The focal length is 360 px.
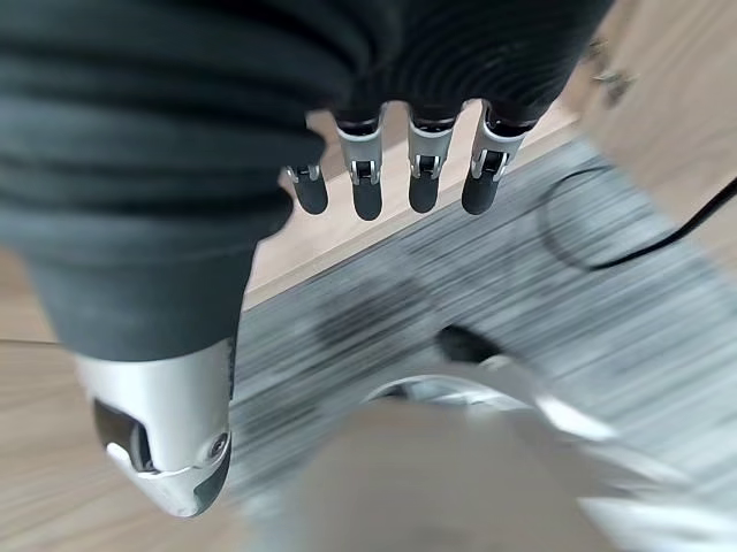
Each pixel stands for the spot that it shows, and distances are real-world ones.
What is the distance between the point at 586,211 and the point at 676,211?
0.12 meters

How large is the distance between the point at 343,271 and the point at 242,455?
36.5cm

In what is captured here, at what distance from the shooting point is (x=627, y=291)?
1.901ft

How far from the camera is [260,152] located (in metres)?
0.06

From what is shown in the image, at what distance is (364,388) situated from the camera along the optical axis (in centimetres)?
61.3

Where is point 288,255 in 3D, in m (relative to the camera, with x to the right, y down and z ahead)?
(-0.105, -0.060, 0.605)

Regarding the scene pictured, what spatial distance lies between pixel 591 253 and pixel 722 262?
16.9cm

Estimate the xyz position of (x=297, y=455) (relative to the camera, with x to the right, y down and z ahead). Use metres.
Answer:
(-0.090, 0.278, 0.611)

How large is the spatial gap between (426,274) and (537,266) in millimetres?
181

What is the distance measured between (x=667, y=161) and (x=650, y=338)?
10.37 inches

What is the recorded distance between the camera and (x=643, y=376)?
556 millimetres

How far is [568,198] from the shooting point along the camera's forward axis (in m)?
0.62

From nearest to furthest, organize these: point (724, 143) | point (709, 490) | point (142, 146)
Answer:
1. point (142, 146)
2. point (724, 143)
3. point (709, 490)

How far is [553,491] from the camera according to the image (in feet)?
0.69

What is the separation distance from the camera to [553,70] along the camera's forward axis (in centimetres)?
7.4

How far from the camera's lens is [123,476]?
51.3 cm

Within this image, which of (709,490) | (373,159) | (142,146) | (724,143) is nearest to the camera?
(142,146)

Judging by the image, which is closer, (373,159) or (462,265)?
(373,159)

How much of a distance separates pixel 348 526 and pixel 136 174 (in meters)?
0.21

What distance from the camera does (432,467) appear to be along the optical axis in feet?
0.76

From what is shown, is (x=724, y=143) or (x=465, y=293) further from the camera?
(x=465, y=293)

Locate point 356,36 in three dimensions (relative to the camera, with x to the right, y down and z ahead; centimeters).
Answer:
(0.1, -3.8, 5.4)

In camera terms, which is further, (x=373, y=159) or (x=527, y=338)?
(x=527, y=338)
